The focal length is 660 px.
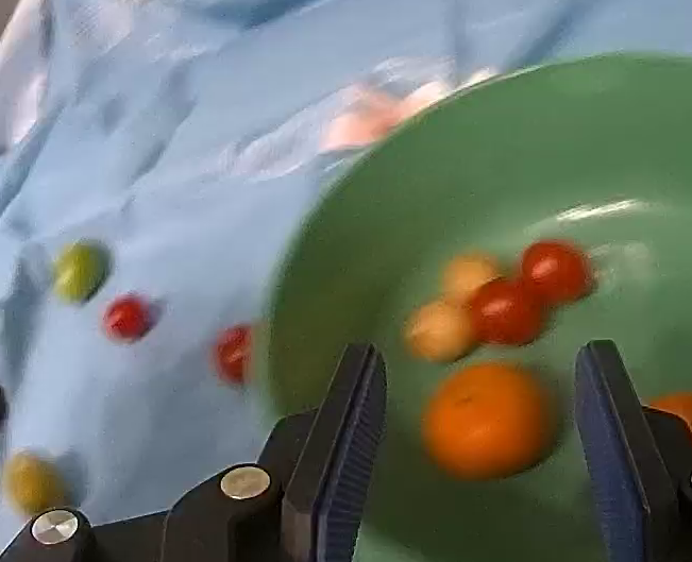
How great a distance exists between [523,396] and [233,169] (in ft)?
0.862

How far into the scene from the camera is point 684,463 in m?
0.080

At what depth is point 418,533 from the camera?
205 millimetres

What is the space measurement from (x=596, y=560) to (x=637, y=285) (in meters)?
0.114

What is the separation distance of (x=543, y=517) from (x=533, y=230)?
5.09 inches

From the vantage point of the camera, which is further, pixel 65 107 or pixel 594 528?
pixel 65 107

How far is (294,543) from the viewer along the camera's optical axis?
76 mm

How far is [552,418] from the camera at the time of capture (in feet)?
0.712

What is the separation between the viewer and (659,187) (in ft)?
0.814

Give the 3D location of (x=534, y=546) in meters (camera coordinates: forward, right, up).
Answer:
(0.200, 0.058, -0.090)

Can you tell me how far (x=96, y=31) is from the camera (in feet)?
2.125

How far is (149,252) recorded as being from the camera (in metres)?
0.437

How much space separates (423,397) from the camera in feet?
0.841

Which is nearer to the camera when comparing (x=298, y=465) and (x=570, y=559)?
(x=298, y=465)

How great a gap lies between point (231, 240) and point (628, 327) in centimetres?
24.6

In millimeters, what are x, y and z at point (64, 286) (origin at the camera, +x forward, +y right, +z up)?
(429, -198, -9)

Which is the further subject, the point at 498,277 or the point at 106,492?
the point at 106,492

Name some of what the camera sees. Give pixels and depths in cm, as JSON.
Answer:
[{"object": "orange", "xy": [490, 420], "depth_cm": 21.0}]
